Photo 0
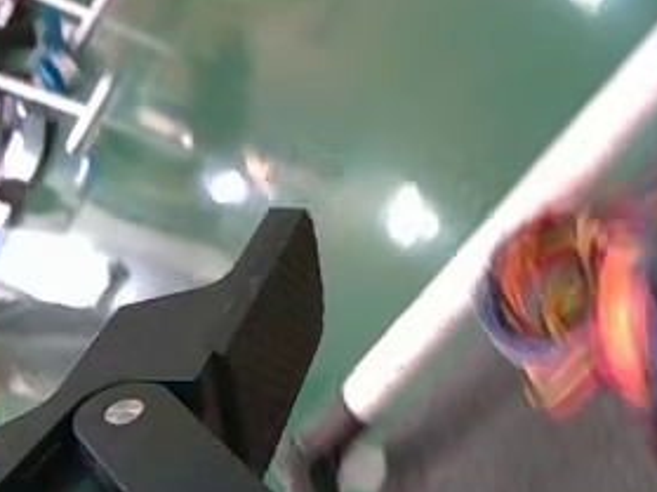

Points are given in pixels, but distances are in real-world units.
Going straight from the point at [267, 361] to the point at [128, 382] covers 1 inch.
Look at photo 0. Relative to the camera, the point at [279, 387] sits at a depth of 6 inches.
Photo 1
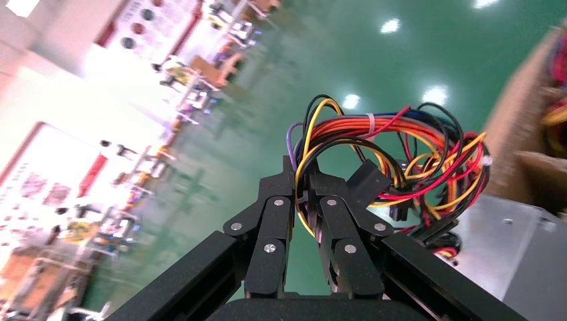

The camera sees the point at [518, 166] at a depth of 15 inches.
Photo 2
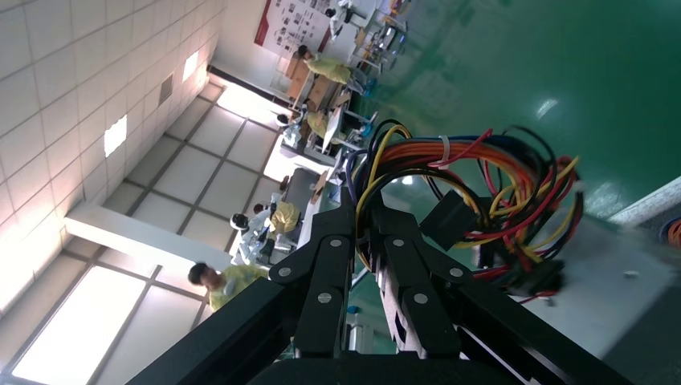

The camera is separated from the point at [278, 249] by 172 inches.
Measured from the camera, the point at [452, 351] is 3 inches away.
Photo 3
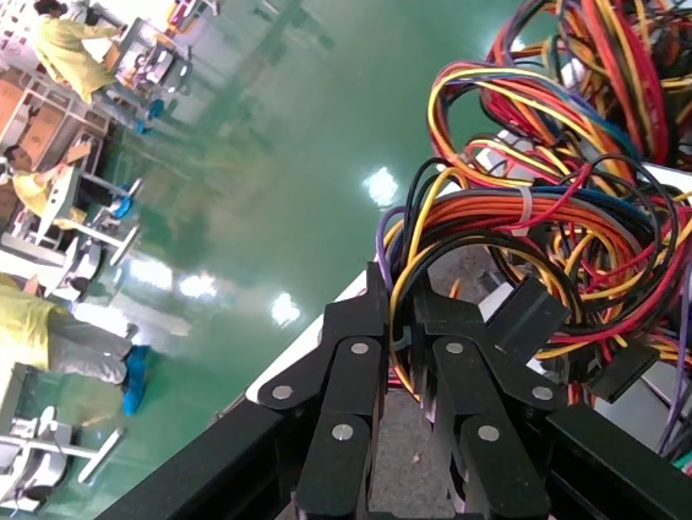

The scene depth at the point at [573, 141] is 11 inches.
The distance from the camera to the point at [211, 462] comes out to 3 inches.
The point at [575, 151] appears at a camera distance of 11 inches.
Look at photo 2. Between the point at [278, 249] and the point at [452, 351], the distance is 174 inches.
